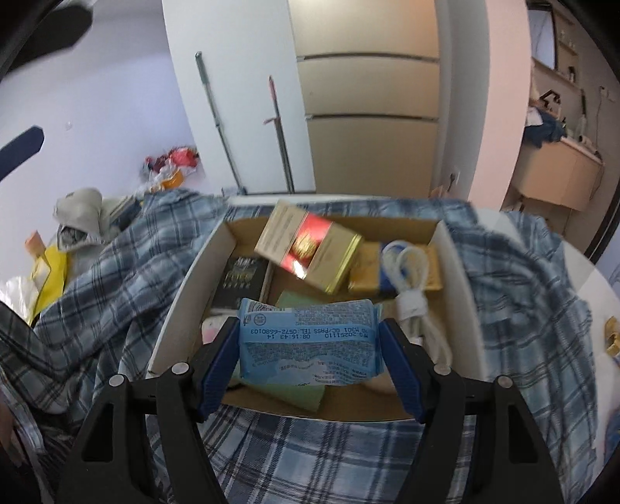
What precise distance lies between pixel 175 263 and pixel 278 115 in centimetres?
101.8

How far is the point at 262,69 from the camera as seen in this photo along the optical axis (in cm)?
105.2

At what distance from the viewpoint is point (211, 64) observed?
1.023 metres

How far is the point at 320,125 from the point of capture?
83.2 centimetres

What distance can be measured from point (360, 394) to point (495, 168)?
122.5 centimetres

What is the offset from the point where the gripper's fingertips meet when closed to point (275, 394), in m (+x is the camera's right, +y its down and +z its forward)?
(-0.026, 0.065, 0.027)

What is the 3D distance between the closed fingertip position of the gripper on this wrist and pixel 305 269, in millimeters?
85

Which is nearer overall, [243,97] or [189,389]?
[189,389]

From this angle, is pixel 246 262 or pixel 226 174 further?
pixel 226 174

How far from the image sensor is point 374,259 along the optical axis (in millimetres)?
221

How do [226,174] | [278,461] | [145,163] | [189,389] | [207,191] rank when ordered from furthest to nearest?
[145,163], [207,191], [226,174], [278,461], [189,389]

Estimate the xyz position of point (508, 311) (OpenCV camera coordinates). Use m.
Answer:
(0.199, 0.053, 0.170)

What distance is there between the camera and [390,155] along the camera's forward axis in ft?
2.845

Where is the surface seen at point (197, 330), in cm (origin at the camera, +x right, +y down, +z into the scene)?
(-10.5, 6.7, 20.1)

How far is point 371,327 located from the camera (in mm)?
107

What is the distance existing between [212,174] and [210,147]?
0.230m

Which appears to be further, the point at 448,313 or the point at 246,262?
the point at 246,262

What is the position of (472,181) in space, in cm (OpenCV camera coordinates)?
(80.6, -38.1, 92.7)

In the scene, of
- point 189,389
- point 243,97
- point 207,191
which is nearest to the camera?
point 189,389

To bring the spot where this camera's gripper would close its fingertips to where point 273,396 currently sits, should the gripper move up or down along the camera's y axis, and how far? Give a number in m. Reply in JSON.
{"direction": "down", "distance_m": 0.069}

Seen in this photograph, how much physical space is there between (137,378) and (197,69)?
1.695 metres

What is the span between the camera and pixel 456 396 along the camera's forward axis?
0.055 m

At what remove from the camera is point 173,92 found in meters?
2.236

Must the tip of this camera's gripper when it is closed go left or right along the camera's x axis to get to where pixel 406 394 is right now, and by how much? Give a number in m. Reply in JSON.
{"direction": "right", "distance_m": 0.034}

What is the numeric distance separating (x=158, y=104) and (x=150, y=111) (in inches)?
5.84

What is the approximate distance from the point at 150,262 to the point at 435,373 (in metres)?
0.309

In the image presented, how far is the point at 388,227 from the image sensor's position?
23.6cm
